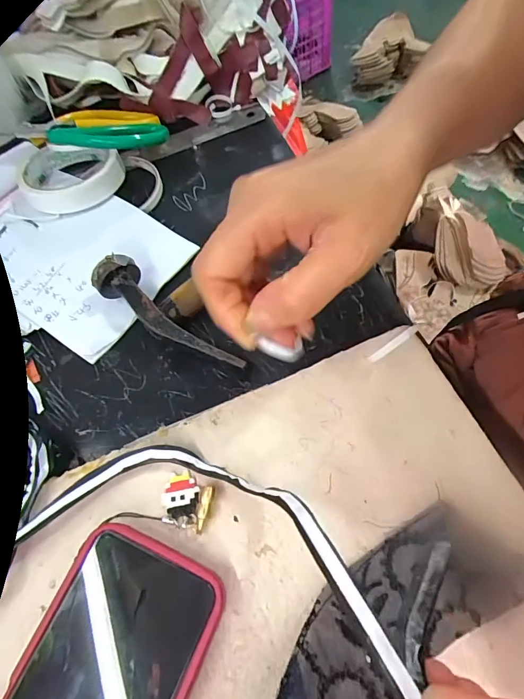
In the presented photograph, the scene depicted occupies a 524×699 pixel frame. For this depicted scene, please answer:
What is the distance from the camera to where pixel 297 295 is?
0.172m

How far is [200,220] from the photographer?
35.8cm

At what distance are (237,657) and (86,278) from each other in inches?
11.01

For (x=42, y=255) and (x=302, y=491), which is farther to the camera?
(x=42, y=255)

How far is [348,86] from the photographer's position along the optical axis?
5.450 feet

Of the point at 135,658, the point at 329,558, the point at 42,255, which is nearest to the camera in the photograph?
the point at 329,558

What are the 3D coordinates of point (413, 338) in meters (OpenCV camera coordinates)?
(0.096, -0.007, 0.257)

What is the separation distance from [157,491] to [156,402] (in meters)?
0.070

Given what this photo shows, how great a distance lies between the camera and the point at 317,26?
160.0cm

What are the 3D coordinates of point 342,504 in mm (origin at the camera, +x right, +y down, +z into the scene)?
(44, 84, 220)

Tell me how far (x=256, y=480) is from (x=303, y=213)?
0.147 metres

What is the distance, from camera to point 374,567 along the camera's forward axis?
206 millimetres

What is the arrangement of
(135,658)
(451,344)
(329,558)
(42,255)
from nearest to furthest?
(329,558)
(135,658)
(42,255)
(451,344)

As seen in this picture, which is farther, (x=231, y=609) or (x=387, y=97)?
(x=387, y=97)

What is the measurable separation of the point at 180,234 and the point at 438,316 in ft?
2.736

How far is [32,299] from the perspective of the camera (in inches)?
12.72

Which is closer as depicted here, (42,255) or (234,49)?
(42,255)

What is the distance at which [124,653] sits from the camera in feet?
0.630

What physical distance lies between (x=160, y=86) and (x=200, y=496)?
388 mm

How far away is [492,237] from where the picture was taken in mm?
1086

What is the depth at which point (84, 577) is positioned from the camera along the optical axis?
8.16 inches

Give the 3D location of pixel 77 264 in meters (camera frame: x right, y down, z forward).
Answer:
(-0.152, -0.070, 0.334)

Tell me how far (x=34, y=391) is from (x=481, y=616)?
1.013 feet
